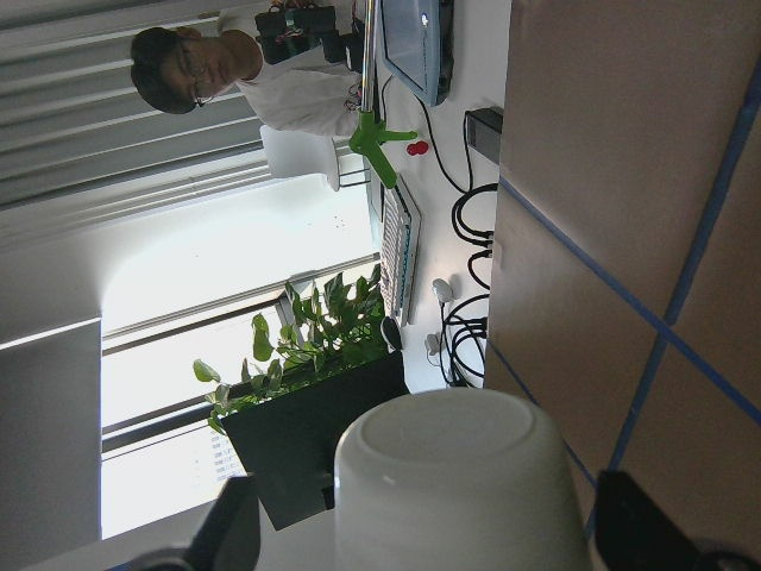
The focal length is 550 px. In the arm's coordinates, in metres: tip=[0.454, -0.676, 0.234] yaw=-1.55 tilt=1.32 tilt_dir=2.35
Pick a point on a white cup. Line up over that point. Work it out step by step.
White cup: pixel (453, 478)
Where the gripper would land: right of the image
Offset right in the image ≈ 0.017 m, ignoring height (the point only appears left of the landing spot because of the viewpoint)
Offset up in the image ≈ 0.045 m
Image right, in the arm's axes = (cos(yaw), sin(yaw)) = (cos(-1.55), sin(-1.55)) = (0.021, -1.000)
Image up, in the arm's axes = (-sin(yaw), cos(yaw)) = (1.000, 0.021)
Move = offset right × image right + offset up × image up = 0.017 × (0.021, -1.000) + 0.045 × (1.000, 0.021) = (0.045, -0.016) m
Target = tip + move = (0.454, -0.676) + (0.045, -0.016) = (0.499, -0.692) m
Distance to move = √(0.045² + (-0.016)²) = 0.048 m
Already lined up (within 0.02 m)? 0.048 ≥ 0.02, so no
